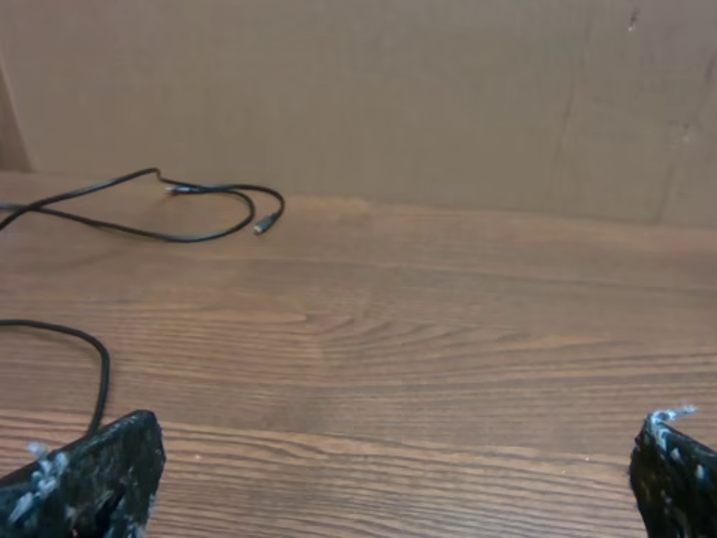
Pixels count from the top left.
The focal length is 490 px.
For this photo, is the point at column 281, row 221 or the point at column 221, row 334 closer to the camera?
point at column 221, row 334

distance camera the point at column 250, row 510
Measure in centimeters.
26.0

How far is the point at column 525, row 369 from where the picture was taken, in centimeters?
35.1

